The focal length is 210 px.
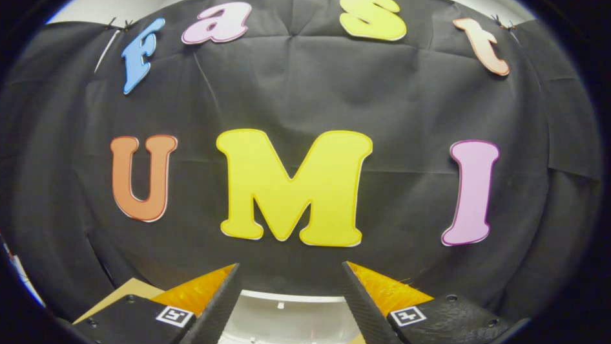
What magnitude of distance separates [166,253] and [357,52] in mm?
812

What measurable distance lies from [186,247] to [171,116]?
1.326 ft

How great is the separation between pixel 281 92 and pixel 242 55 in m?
0.17

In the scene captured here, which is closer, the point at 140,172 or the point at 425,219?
the point at 425,219

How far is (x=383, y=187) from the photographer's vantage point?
0.43m

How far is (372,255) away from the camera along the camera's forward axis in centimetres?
43.2

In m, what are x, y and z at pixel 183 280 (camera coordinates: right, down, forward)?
(-0.370, 0.379, 0.465)

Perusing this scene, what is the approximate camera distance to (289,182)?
0.44m

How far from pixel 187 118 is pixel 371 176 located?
467 mm

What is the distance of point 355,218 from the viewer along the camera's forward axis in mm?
434

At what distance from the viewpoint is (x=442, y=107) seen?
405 millimetres

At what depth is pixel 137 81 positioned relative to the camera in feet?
1.45

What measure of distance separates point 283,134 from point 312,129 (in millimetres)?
65

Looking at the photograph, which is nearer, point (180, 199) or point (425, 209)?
point (425, 209)

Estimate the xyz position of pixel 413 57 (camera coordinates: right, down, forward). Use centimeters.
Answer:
(28.9, -33.9, 40.4)

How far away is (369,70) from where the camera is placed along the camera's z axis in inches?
16.61

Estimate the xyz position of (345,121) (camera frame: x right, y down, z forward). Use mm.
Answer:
(86, -124, 429)

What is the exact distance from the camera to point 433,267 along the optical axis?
0.42m

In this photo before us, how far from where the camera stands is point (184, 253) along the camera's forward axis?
0.46m

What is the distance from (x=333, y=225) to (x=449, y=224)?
29.5cm
